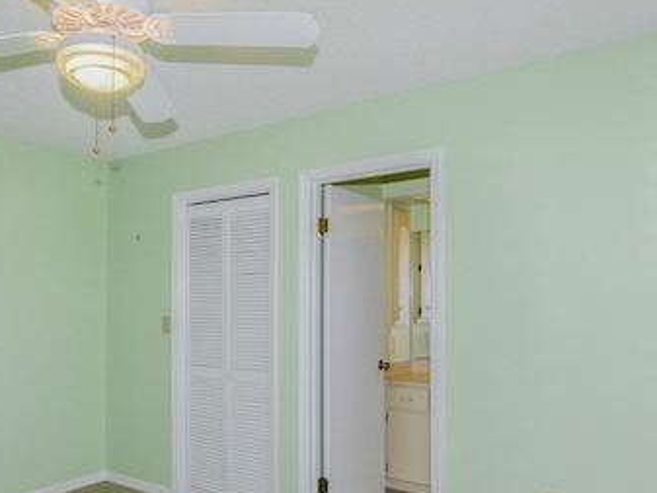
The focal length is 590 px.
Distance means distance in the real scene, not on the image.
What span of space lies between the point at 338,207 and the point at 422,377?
1477 millimetres

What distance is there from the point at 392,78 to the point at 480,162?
0.57 meters

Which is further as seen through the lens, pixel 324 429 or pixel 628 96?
pixel 324 429

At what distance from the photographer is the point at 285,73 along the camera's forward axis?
9.12 ft

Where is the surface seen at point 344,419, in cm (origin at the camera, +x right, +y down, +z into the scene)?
(9, 104, 343)

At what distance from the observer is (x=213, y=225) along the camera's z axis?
12.4ft

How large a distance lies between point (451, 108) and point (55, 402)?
3.15 metres

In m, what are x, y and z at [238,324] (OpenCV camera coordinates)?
(-0.57, 0.50, 3.62)

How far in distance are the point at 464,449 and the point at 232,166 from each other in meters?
2.11

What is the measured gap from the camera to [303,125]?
134 inches

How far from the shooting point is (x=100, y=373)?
13.7 feet

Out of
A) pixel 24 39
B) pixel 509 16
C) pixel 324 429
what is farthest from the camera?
pixel 324 429

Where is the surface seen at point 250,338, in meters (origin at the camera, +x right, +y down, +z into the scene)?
(-0.49, 0.57, 3.56)

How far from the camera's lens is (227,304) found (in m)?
3.68

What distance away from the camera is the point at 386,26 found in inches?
92.0

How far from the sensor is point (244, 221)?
3.64 m

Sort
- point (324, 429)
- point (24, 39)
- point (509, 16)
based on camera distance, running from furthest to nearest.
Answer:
point (324, 429), point (509, 16), point (24, 39)

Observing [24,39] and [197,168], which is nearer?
[24,39]

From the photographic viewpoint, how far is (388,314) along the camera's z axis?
4.59 m

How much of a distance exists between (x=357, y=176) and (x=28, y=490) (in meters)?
2.94

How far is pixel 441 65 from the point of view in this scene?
2737 millimetres

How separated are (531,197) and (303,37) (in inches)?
56.5

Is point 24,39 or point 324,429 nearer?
point 24,39
